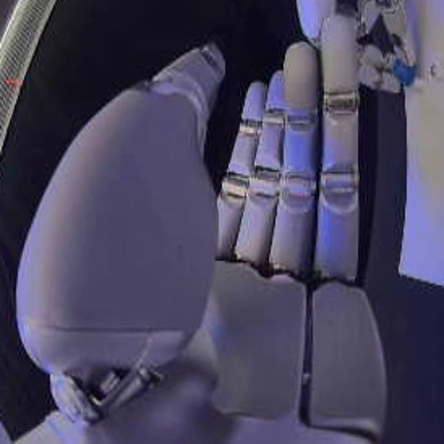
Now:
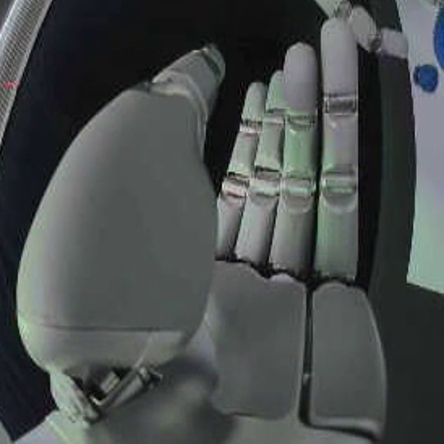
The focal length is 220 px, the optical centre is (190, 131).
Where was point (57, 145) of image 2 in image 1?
[60, 143]
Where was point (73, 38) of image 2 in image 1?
[77, 37]
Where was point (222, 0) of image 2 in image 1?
[225, 3]
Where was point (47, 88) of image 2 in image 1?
[51, 86]
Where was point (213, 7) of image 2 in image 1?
[215, 9]
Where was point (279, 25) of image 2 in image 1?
[280, 28]
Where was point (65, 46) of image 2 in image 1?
[69, 45]
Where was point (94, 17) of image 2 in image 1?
[98, 17]
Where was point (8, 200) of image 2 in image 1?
[10, 197]
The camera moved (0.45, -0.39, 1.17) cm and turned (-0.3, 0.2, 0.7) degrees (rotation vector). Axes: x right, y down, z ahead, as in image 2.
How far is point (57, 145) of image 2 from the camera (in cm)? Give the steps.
In image 1: (60, 143)
Lens distortion: too large to triangulate
Depth by eye ≈ 81.6 cm
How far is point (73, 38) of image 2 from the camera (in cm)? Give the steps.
In image 1: (77, 37)
Lens distortion: too large to triangulate
Depth by eye ≈ 95.4 cm
